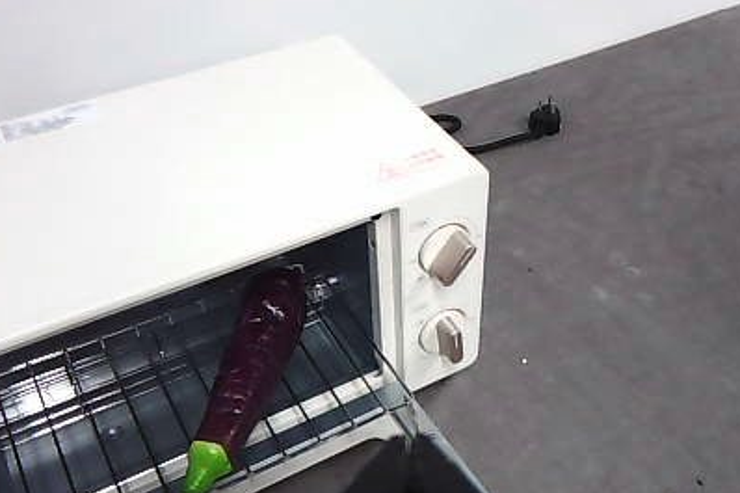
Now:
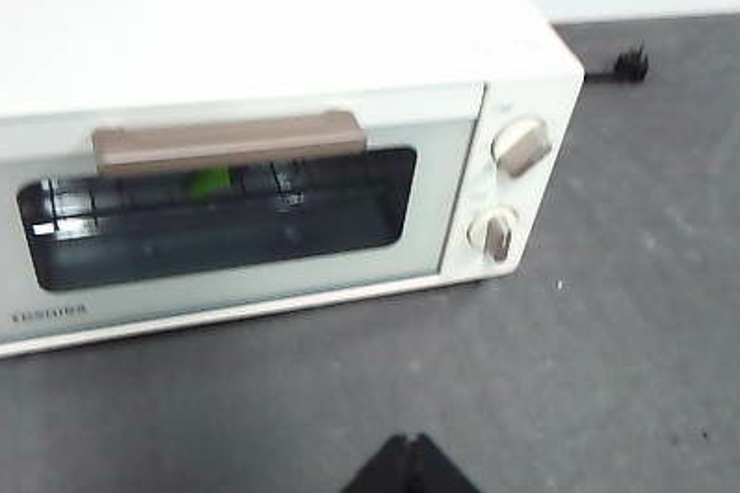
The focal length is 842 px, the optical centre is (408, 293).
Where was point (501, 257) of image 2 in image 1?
[457, 357]
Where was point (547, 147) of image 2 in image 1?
[472, 248]
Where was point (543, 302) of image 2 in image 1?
[512, 383]
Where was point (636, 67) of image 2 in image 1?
[549, 121]
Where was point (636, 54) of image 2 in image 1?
[546, 108]
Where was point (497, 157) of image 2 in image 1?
[427, 267]
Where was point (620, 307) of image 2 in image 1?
[587, 369]
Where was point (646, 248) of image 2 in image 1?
[599, 301]
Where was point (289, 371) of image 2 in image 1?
out of view
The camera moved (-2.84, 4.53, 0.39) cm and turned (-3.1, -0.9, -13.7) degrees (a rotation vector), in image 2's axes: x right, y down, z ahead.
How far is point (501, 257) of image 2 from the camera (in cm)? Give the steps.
Same point in image 1: (457, 357)
Lens distortion: small
Corrected for the turn = (457, 357) rotated by (3.1, 0.9, 13.7) degrees = (459, 323)
Shift in y = 323 - 257 = 66 px
Pixels from centre = 323 - 293 = 30 px
Depth = (focal length * move down - pixels from centre * move ahead) / shift = (842 * 4.53 - 30 * 0.39) / 66 = (3814.26 - 11.7) / 66 = 3802.56 / 66 = 57.6 cm
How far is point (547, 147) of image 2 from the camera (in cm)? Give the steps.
Same point in image 1: (472, 248)
Lens distortion: small
Corrected for the turn = (472, 248) rotated by (3.1, 0.9, 13.7) degrees = (500, 221)
Shift in y = 221 - 147 = 74 px
Pixels from centre = 221 - 293 = -72 px
Depth = (focal length * move down - pixels from centre * move ahead) / shift = (842 * 4.53 - (-72) * 0.39) / 74 = (3814.26 - (-28.08)) / 74 = 3842.34 / 74 = 51.9 cm
